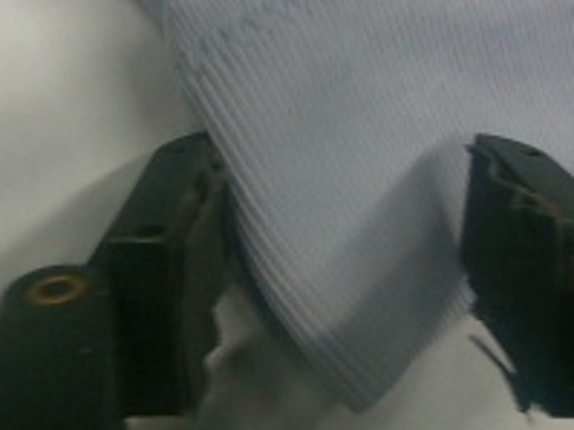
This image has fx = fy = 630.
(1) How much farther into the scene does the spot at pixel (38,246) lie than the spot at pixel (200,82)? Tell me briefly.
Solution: Around 2.1 cm, I think.
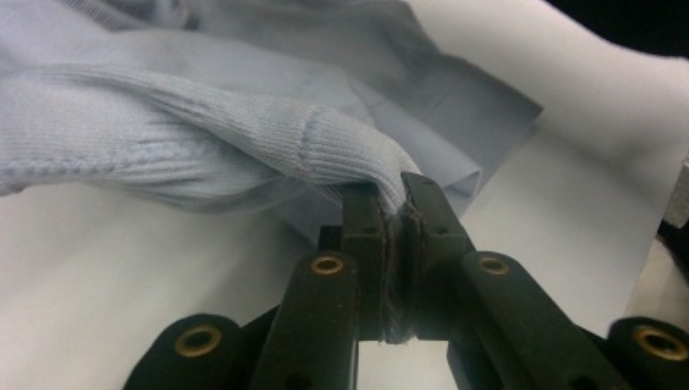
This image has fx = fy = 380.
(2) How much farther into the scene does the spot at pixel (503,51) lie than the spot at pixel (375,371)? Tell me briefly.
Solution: Around 10.3 cm, I think.
